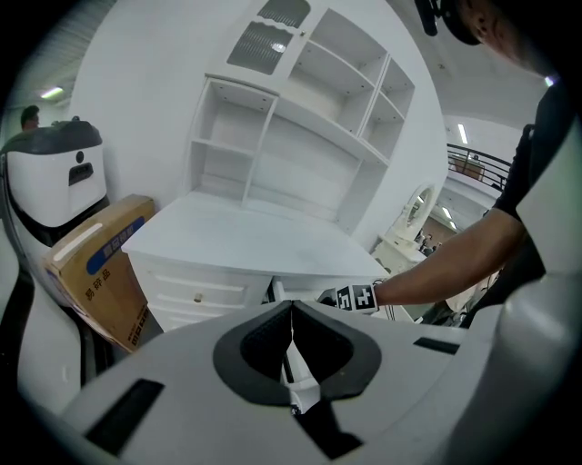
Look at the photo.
| the shelf hutch located at (300, 119) depth (millimetres) | 570 |
| Distance (pixel (402, 165), pixel (226, 218)) (millimetres) | 1425 |
| estimated 3D distance, pixel (311, 310) to pixel (171, 239) (millimetres) | 384 |
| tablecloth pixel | Not found. |
